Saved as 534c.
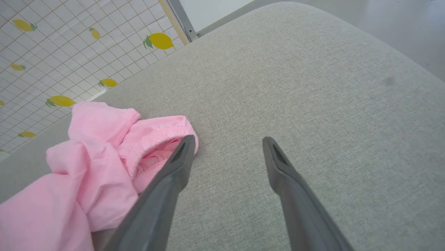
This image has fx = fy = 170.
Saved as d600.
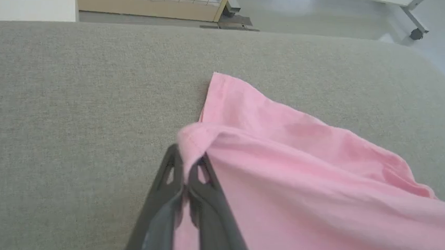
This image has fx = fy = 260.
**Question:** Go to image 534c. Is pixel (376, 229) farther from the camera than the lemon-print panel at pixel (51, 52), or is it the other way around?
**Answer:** the lemon-print panel at pixel (51, 52)

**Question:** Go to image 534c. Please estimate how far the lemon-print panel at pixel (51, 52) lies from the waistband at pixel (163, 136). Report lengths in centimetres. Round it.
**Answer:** roughly 85cm

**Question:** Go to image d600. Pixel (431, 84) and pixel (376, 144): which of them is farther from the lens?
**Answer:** pixel (431, 84)

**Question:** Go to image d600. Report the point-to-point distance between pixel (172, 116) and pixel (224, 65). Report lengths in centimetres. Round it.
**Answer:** roughly 11cm

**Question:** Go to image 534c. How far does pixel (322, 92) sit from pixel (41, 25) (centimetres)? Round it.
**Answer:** roughly 93cm

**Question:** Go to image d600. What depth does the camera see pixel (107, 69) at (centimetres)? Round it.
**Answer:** roughly 25cm

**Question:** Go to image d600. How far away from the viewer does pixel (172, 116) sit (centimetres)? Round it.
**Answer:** roughly 25cm

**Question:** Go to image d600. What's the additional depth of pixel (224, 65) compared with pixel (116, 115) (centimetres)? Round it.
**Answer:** roughly 9cm

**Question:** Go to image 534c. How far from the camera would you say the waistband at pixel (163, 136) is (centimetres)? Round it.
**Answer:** roughly 18cm

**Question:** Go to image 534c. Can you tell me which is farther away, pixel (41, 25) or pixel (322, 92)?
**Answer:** pixel (41, 25)

